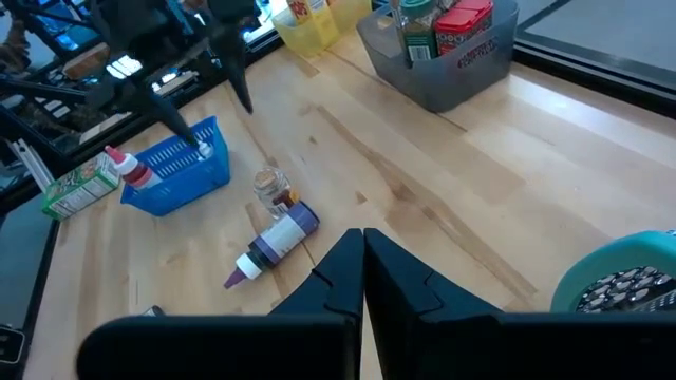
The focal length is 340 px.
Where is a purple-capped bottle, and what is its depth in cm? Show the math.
Pixel: (292, 228)
Edges: (225, 287), (311, 211)
Span in pixels = √((311 - 225)² + (287 - 211)²) = 115 px
True span ≈ 12.0 cm
Depth = focal length × true span / span in pixels = 340 × 12.0 / 115 = 35.5 cm
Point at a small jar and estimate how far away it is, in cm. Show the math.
Pixel: (278, 195)
Edges: (261, 200), (289, 181)
Span in pixels = √((289 - 261)² + (200 - 181)²) = 34 px
True span ≈ 3.8 cm
Depth = focal length × true span / span in pixels = 340 × 3.8 / 34 = 38.0 cm
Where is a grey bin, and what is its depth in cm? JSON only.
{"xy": [445, 79], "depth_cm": 39.7}
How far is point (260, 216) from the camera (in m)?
0.433
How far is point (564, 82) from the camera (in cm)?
39.7
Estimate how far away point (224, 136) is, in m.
0.595
